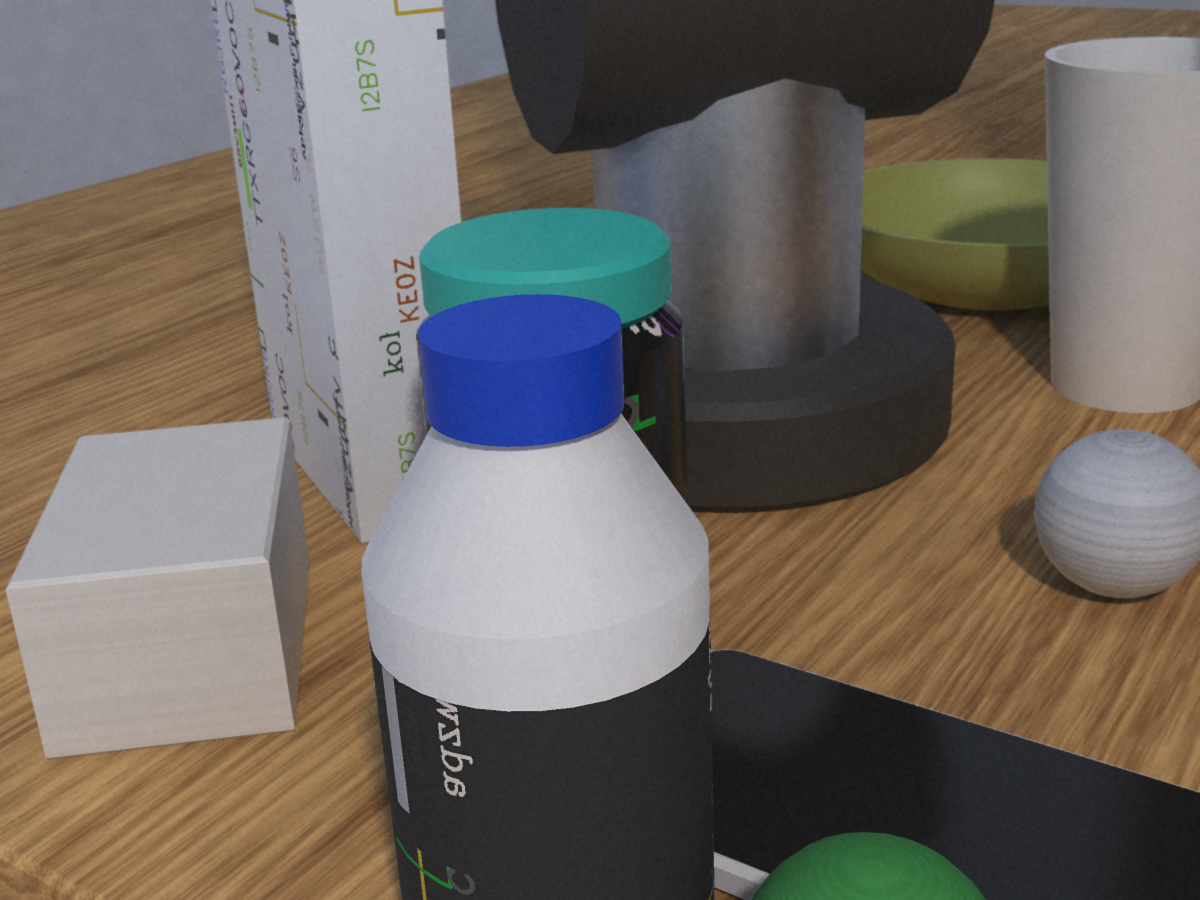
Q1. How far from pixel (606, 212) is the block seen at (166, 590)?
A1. 130 mm.

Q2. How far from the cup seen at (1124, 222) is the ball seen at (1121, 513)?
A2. 141 mm.

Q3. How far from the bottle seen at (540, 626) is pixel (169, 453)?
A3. 196 mm.

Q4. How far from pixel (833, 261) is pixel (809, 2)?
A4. 80 mm.

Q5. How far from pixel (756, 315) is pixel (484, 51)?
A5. 3060 mm.

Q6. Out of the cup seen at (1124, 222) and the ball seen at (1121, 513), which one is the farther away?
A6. The cup.

